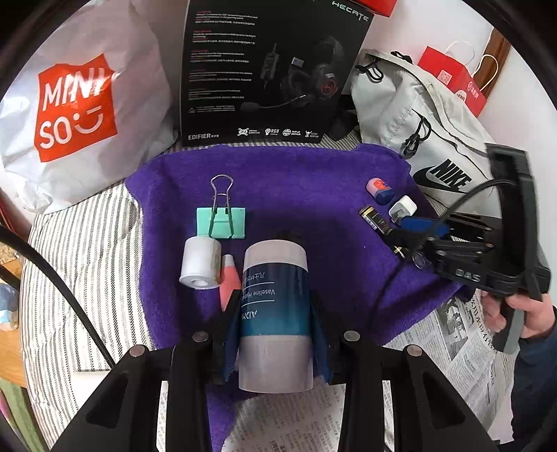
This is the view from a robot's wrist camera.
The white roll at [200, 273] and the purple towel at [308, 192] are 15.3 centimeters apart.
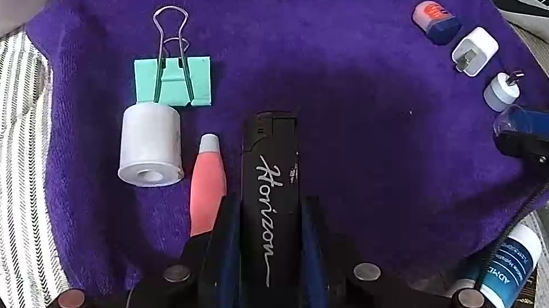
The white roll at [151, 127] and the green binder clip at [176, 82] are 3.9 centimeters apart.
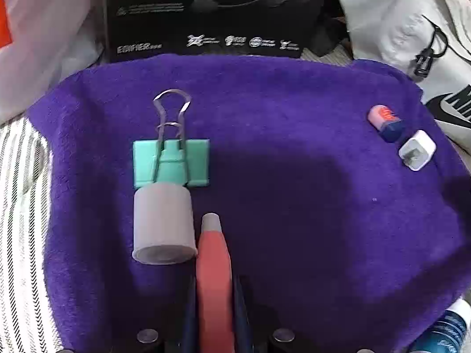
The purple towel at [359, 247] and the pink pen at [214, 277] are 9.9 centimeters apart.
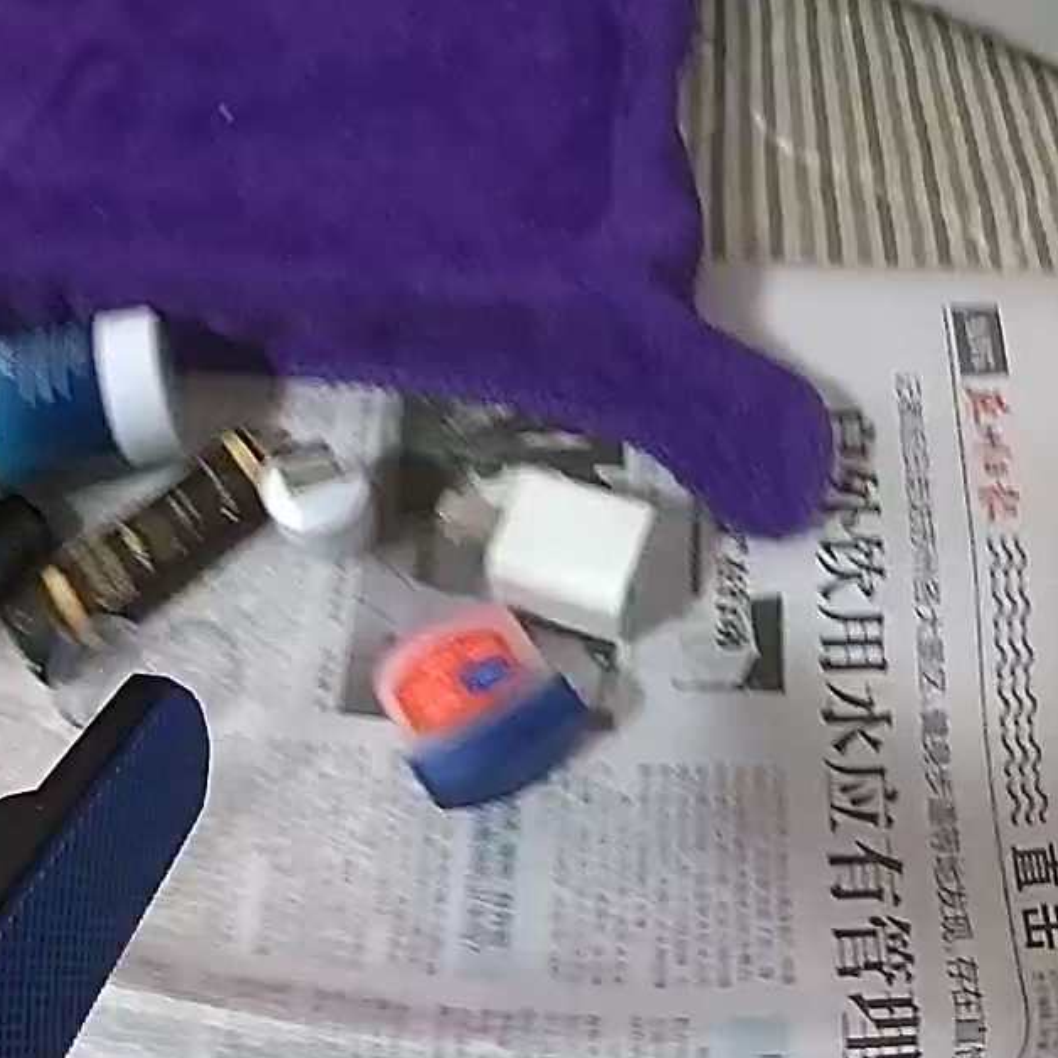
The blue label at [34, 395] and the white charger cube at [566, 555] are 12.7 centimeters apart.
